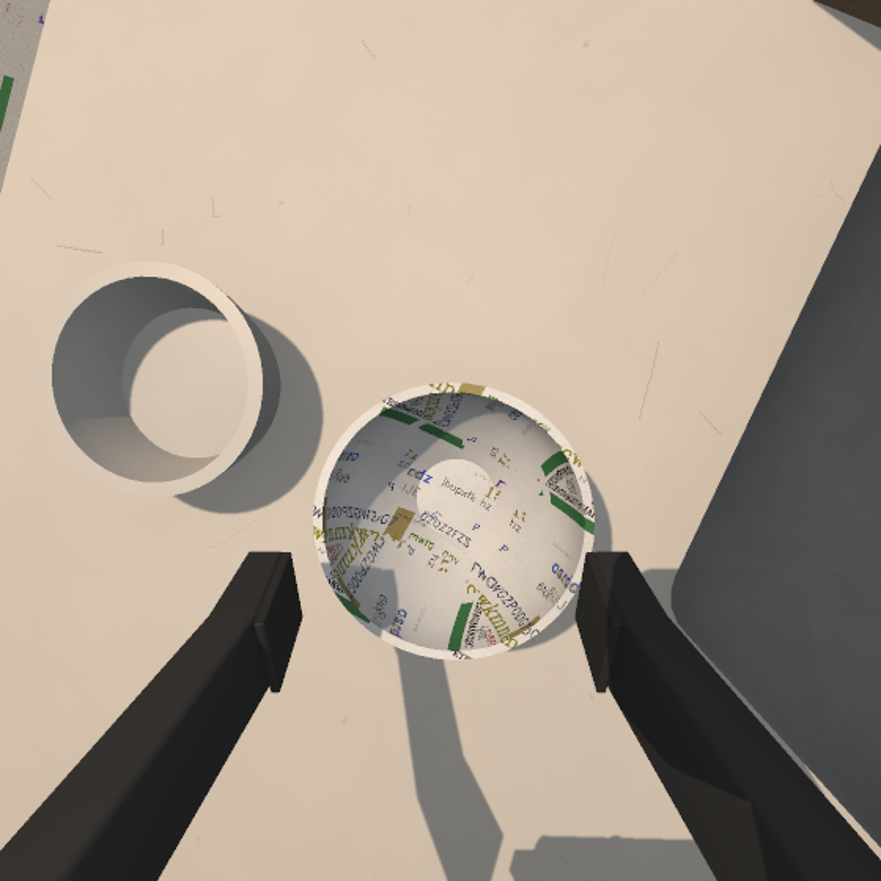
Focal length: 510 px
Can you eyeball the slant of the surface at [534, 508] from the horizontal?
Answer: 52°.
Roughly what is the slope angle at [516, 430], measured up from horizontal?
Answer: 62°.
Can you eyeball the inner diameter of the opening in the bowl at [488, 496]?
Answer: 3.1 in.
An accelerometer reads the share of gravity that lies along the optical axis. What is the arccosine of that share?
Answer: 6°.
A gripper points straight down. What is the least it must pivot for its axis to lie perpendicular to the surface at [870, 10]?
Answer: 90°.
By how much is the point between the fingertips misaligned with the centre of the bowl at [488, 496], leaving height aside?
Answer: 0.5 in.
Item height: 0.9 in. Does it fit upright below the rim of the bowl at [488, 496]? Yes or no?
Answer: Yes.
